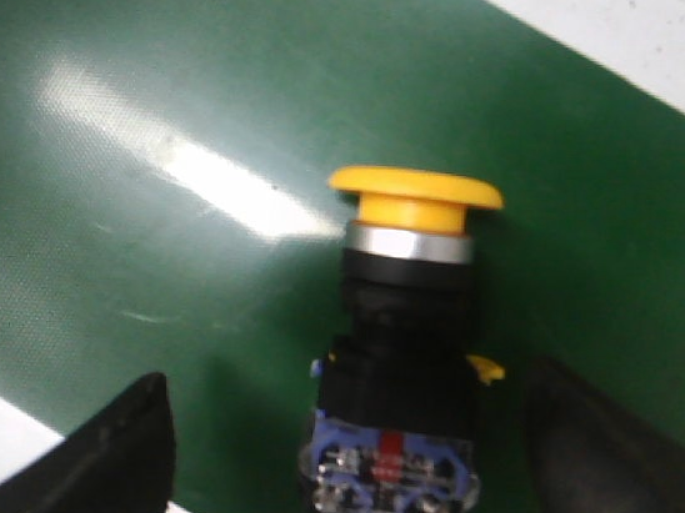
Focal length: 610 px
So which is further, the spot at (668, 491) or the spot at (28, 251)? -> The spot at (28, 251).
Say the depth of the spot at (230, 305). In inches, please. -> Around 6.1 in.
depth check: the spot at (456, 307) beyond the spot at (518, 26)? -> No.
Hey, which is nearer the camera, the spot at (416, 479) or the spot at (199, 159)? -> The spot at (416, 479).
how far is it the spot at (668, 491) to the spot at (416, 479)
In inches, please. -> Around 2.2 in.
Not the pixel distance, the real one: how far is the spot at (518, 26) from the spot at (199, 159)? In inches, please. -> Around 3.4 in.
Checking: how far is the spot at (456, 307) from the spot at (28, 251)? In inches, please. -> Around 4.2 in.
